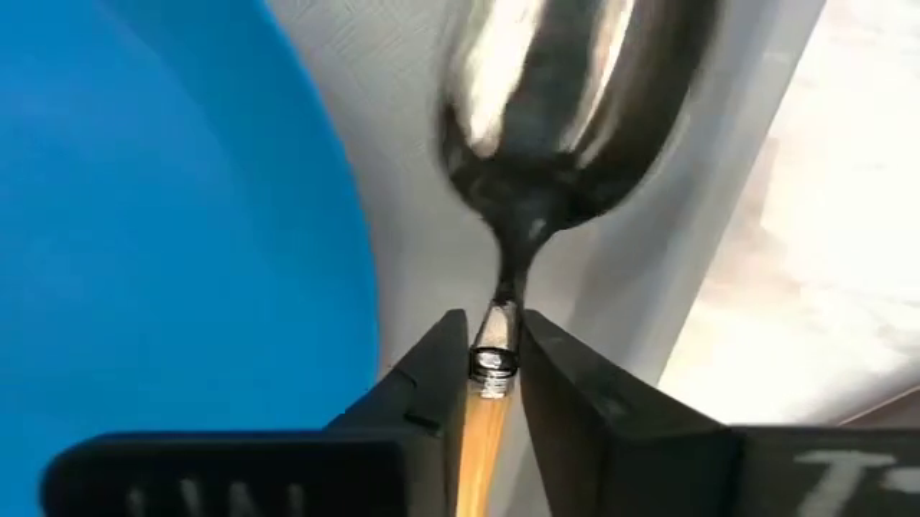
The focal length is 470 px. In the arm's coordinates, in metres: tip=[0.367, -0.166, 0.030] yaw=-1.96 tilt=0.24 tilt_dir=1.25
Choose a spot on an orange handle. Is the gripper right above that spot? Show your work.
Orange handle: at (488, 395)
Where the gripper would land: (503, 337)
Offset right in the picture ≈ -0.001 m
Offset up in the picture ≈ -0.006 m
Picture right, in the arm's axes = (cos(yaw), sin(yaw)) = (cos(-1.96), sin(-1.96)) = (-0.379, -0.925)
Picture up, in the arm's axes = (-sin(yaw), cos(yaw)) = (0.925, -0.379)
Move = offset right · picture right + offset up · picture up = -0.001 · (-0.379, -0.925) + (-0.006) · (0.925, -0.379) = (-0.005, 0.003) m
Target = tip + move = (0.367, -0.166) + (-0.005, 0.003) = (0.362, -0.163) m
Distance to move = √((-0.005)² + 0.003²) = 0.006 m
Lined up (within 0.02 m)? 0.006 < 0.02, so yes
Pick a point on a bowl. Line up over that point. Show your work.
Bowl: at (173, 230)
Where the gripper would land: (503, 337)
Offset right in the picture ≈ -0.114 m
Offset up in the picture ≈ 0.008 m
Picture right, in the arm's axes = (cos(yaw), sin(yaw)) = (cos(-1.96), sin(-1.96)) = (-0.379, -0.925)
Picture up, in the arm's axes = (-sin(yaw), cos(yaw)) = (0.925, -0.379)
Move = offset right · picture right + offset up · picture up = -0.114 · (-0.379, -0.925) + 0.008 · (0.925, -0.379) = (0.051, 0.102) m
Target = tip + move = (0.367, -0.166) + (0.051, 0.102) = (0.418, -0.064) m
Distance to move = √(0.051² + 0.102²) = 0.114 m
Lined up before the move (within 0.02 m)? 0.114 ≥ 0.02, so no
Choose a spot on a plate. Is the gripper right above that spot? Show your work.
Plate: at (145, 216)
Where the gripper would land: (503, 337)
Offset right in the picture ≈ -0.123 m
Offset up in the picture ≈ 0.013 m
Picture right, in the arm's axes = (cos(yaw), sin(yaw)) = (cos(-1.96), sin(-1.96)) = (-0.379, -0.925)
Picture up, in the arm's axes = (-sin(yaw), cos(yaw)) = (0.925, -0.379)
Move = offset right · picture right + offset up · picture up = -0.123 · (-0.379, -0.925) + 0.013 · (0.925, -0.379) = (0.059, 0.109) m
Target = tip + move = (0.367, -0.166) + (0.059, 0.109) = (0.426, -0.057) m
Distance to move = √(0.059² + 0.109²) = 0.124 m
Lined up (within 0.02 m)? 0.124 ≥ 0.02, so no
